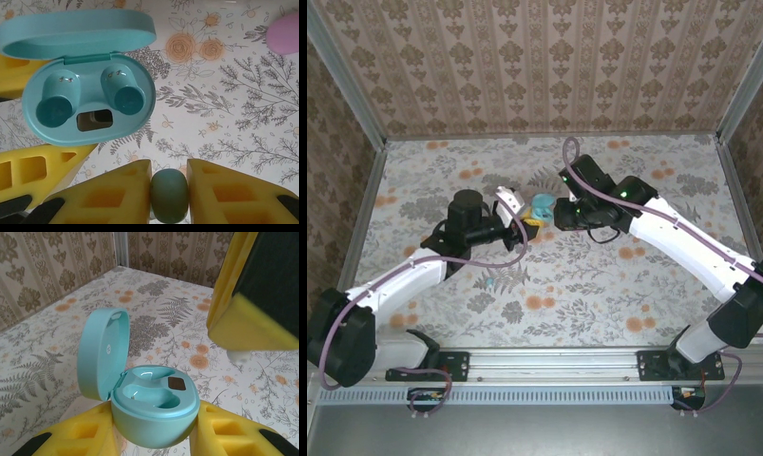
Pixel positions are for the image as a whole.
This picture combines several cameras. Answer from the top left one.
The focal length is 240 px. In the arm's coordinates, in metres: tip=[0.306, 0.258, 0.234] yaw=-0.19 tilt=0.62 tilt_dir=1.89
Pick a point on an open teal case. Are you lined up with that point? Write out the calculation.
Open teal case: at (87, 92)
Where the gripper would land if lowered vertically: (169, 169)
Gap right in the picture ≈ -0.039 m
Gap up in the picture ≈ 0.031 m
Picture right, in the arm's axes = (cos(yaw), sin(yaw)) = (cos(-0.19), sin(-0.19)) = (0.982, -0.189)
Picture up, in the arm's axes = (-sin(yaw), cos(yaw)) = (0.189, 0.982)
Move = gap right · picture right + gap up · picture up = -0.039 · (0.982, -0.189) + 0.031 · (0.189, 0.982) = (-0.032, 0.038) m
Target = tip + move = (0.306, 0.258) + (-0.032, 0.038) = (0.274, 0.296) m
Distance to move = √((-0.032)² + 0.038²) = 0.050 m
Lined up (within 0.02 m)? 0.050 ≥ 0.02, so no
